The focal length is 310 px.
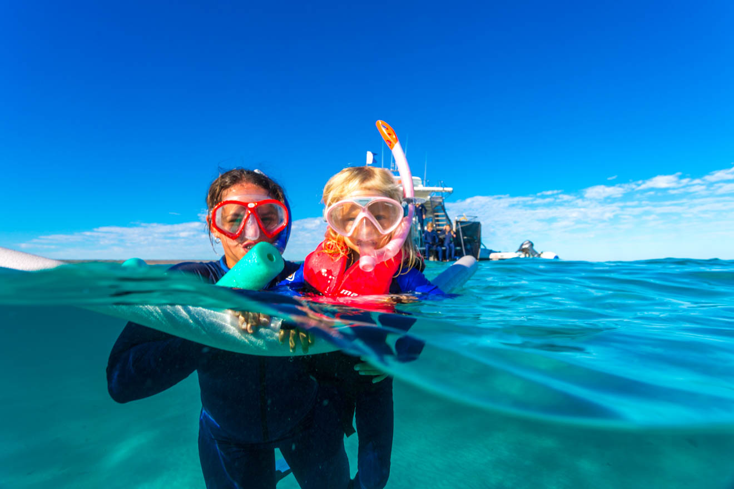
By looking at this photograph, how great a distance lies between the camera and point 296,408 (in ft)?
6.13

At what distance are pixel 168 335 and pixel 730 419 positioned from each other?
2880mm

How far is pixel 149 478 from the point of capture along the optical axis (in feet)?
10.2

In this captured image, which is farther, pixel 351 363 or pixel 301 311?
pixel 351 363

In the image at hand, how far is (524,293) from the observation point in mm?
5184

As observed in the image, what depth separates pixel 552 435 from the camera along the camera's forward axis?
2533 millimetres

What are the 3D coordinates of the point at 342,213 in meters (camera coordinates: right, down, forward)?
(-0.22, -0.28, 2.82)

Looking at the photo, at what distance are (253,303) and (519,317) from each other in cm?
244

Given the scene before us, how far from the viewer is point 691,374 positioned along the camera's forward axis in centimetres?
173

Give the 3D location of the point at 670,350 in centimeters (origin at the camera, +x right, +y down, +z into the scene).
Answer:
(213, 74, 216)

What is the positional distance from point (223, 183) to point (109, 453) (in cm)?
300

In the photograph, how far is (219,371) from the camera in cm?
185

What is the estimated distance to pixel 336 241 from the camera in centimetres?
297

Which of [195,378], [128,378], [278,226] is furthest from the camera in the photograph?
[195,378]

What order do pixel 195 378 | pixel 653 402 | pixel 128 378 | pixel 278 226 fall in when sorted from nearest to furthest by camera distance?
pixel 653 402
pixel 128 378
pixel 278 226
pixel 195 378

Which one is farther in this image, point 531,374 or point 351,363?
point 351,363

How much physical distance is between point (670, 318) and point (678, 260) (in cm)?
1311

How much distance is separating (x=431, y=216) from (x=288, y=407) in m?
31.4

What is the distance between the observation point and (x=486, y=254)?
34438 millimetres

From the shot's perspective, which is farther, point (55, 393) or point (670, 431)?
point (55, 393)

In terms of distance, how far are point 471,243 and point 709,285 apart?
2719 centimetres

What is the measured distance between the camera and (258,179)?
9.04 ft

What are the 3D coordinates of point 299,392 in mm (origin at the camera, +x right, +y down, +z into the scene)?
(-419, 916, 1905)
